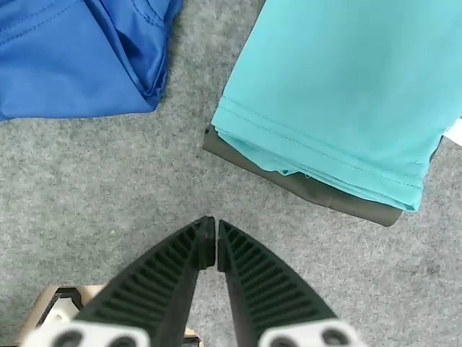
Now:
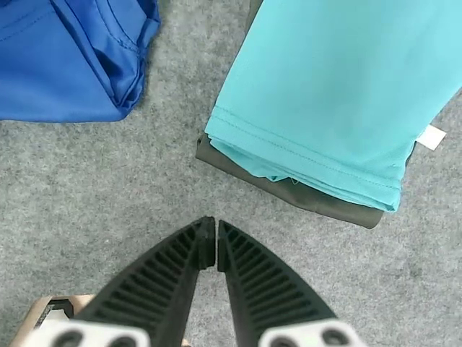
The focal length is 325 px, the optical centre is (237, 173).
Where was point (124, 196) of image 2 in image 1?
[129, 187]
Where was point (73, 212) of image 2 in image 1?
[78, 202]
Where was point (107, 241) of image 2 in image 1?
[112, 232]
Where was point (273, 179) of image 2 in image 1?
[284, 173]
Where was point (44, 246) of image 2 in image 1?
[50, 236]
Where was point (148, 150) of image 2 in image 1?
[153, 140]
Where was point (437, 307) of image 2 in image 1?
[454, 305]
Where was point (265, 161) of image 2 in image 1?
[275, 155]
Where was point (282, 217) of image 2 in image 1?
[293, 210]
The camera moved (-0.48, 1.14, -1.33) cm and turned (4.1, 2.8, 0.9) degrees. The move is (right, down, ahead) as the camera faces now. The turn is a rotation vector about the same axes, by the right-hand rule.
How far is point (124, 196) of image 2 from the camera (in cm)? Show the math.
In image 1: (129, 187)
Lens distortion: small
Corrected for the turn = (129, 187) rotated by (-4.1, -2.8, -0.9) degrees = (111, 213)
Shift in y = 213 − 196 = 17 px
Pixels from centre = 213 − 173 = 40 px
Depth = (focal length × move down − pixels from centre × move ahead) / shift = (325 × 1.14 − 40 × (-1.33)) / 17 = (370.5 − (-53.2)) / 17 = 423.7 / 17 = 24.9 cm
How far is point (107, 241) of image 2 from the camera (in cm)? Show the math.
In image 1: (112, 232)
Lens distortion: small
Corrected for the turn = (112, 232) rotated by (-4.1, -2.8, -0.9) degrees = (92, 260)
Shift in y = 260 − 241 = 19 px
Pixels from centre = 260 − 173 = 87 px
Depth = (focal length × move down − pixels from centre × move ahead) / shift = (325 × 1.14 − 87 × (-1.33)) / 19 = (370.5 − (-115.71)) / 19 = 486.21 / 19 = 25.6 cm
